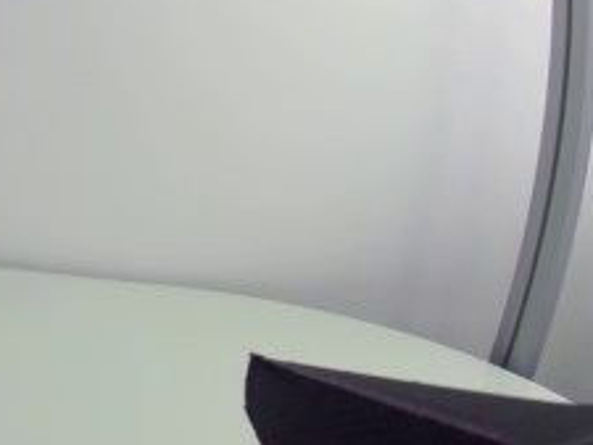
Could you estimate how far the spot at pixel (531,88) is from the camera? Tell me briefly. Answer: Roughly 932 millimeters from the viewpoint.
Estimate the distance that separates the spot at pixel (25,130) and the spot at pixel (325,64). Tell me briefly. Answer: 411 millimeters or so.
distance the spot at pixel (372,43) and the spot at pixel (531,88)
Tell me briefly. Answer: Around 310 millimeters.
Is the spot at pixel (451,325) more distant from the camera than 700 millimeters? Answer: yes
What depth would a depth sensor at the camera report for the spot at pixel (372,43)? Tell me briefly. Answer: Approximately 820 millimeters.
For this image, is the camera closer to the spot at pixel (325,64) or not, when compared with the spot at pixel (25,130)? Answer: no
